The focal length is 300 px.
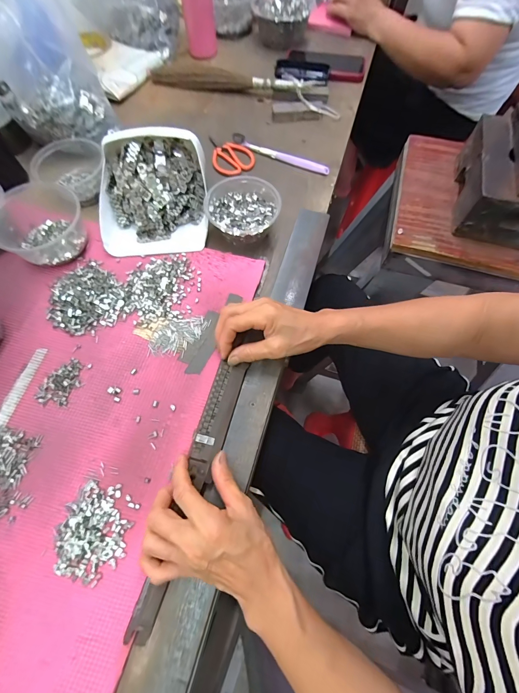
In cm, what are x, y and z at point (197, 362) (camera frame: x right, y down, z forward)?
(-7.6, 2.0, 36.8)

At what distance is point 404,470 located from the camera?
37.3 cm

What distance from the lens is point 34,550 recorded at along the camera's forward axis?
0.949 ft

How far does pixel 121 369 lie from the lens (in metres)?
0.363

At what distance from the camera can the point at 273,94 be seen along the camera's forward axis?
1.928ft

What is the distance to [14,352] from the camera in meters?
0.371

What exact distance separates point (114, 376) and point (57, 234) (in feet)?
0.775

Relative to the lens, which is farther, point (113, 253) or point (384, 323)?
point (113, 253)

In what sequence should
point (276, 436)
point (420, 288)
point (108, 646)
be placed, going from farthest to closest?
point (420, 288) → point (276, 436) → point (108, 646)

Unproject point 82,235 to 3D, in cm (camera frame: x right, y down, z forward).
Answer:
(-25.1, -15.8, 42.8)

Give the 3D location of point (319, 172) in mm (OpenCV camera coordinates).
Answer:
(101, -293, 509)

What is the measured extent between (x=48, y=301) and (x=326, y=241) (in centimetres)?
115.5

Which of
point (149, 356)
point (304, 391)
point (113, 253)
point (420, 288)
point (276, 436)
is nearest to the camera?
point (149, 356)

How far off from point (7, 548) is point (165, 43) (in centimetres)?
90.5

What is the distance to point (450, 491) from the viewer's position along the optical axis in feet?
0.860

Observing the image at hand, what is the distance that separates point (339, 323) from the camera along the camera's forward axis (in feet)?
1.110

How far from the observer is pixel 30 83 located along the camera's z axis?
1.481 ft

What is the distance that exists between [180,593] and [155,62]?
0.898m

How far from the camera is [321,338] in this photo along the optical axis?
0.338 m

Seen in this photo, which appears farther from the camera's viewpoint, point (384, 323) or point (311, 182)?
point (311, 182)

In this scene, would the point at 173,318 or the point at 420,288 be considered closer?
the point at 173,318

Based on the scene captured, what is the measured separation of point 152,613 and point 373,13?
1.077 meters

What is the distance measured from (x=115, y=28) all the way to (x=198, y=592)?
1025 millimetres
